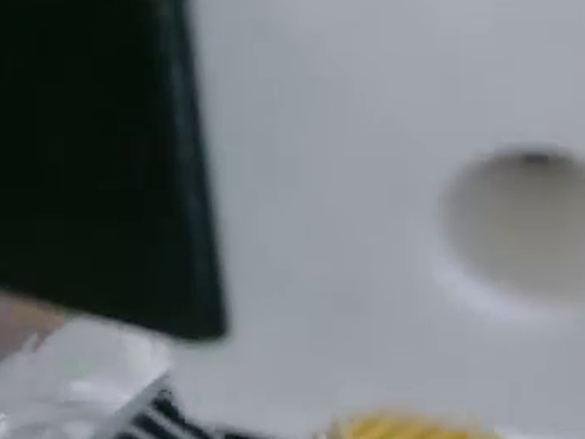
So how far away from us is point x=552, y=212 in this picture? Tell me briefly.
Somewhere near 0.045 metres.
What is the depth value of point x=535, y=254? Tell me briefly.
0.046 metres or so.
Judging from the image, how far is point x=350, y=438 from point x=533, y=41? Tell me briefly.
Just about 0.075 metres.
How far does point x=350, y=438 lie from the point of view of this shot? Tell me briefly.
Depth: 0.104 metres.
